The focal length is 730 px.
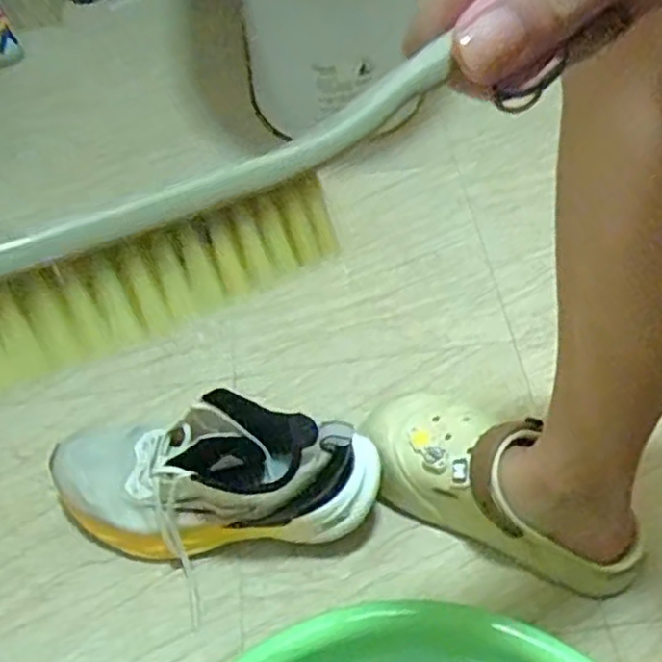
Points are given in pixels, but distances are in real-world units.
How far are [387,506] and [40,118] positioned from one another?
31.76 inches

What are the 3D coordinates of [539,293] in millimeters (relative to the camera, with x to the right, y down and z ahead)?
(230, -40, 801)

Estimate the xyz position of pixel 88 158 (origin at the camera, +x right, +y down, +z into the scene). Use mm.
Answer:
(-351, -249, 1065)

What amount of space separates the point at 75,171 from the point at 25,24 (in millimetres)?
400

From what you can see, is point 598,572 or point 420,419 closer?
point 598,572

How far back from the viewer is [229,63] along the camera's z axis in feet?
3.70

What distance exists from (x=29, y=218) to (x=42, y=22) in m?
0.47

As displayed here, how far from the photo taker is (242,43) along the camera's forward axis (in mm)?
1096

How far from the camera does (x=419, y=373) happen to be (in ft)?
2.42

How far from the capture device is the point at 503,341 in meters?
0.76

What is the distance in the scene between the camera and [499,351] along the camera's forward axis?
755 mm

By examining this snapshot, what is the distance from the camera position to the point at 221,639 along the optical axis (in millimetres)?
593

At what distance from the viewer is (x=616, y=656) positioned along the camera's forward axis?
566mm

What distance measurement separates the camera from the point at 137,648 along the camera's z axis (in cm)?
59.4

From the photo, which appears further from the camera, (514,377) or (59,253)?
(514,377)

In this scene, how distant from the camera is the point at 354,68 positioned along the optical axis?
2.993ft

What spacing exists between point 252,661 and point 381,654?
0.278ft

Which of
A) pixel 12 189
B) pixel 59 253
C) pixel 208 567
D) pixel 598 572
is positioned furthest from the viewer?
pixel 12 189

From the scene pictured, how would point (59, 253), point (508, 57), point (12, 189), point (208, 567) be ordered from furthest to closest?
point (12, 189) → point (208, 567) → point (508, 57) → point (59, 253)

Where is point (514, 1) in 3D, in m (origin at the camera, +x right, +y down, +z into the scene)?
(0.044, -0.078, 0.174)

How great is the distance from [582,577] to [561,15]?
50.9 centimetres

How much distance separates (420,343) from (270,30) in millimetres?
607
